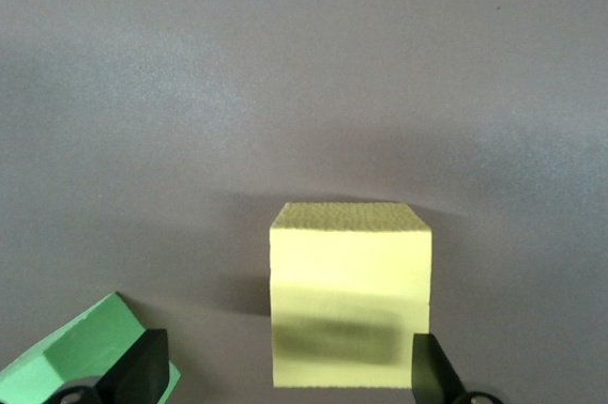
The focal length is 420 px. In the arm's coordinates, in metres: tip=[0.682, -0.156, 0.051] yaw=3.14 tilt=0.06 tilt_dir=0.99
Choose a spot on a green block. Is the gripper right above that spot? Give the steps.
Green block: at (79, 347)
Where the gripper would land: (290, 354)
Gap right in the image ≈ -0.096 m
Gap up in the image ≈ -0.005 m
Image right, in the arm's axes = (cos(yaw), sin(yaw)) = (cos(3.14), sin(3.14)) = (-1.000, 0.002)
Image up, in the arm's axes = (-sin(yaw), cos(yaw)) = (-0.002, -1.000)
Move = gap right × image right + gap up × image up = -0.096 × (-1.000, 0.002) + (-0.005) × (-0.002, -1.000) = (0.096, 0.005) m
Target = tip + move = (0.682, -0.156) + (0.096, 0.005) = (0.778, -0.151) m
Distance to move = √(0.096² + 0.005²) = 0.096 m
Lined up (within 0.02 m)? 0.096 ≥ 0.02, so no
